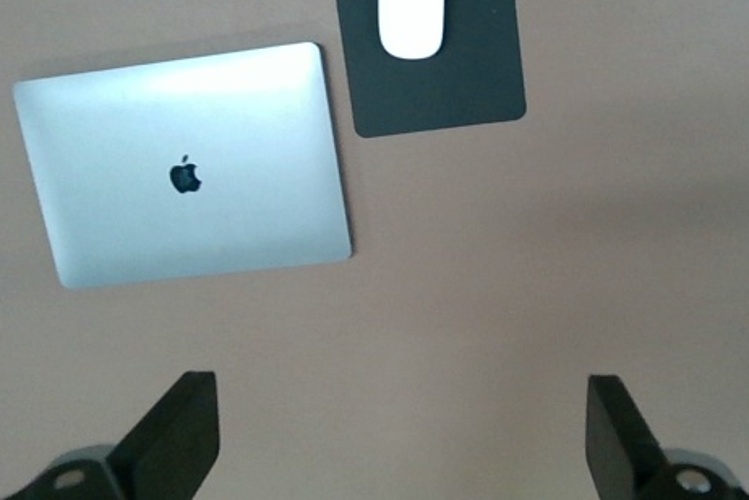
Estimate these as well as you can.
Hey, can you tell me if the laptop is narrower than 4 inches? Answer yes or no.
No.
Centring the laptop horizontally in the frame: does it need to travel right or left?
right
